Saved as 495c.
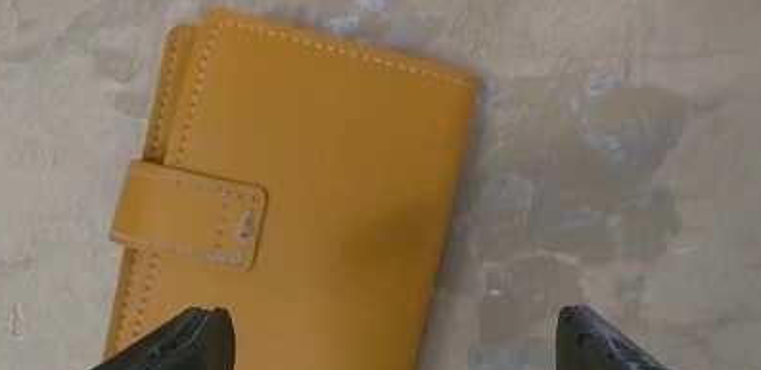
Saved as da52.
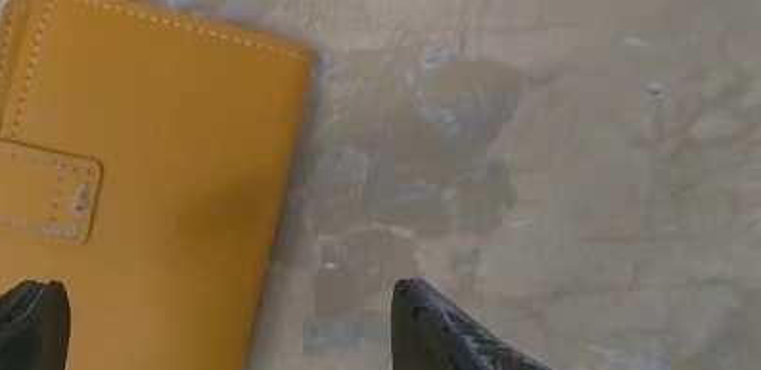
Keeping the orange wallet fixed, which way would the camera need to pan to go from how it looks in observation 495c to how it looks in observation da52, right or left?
right
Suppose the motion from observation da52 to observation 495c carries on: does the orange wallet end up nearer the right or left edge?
right
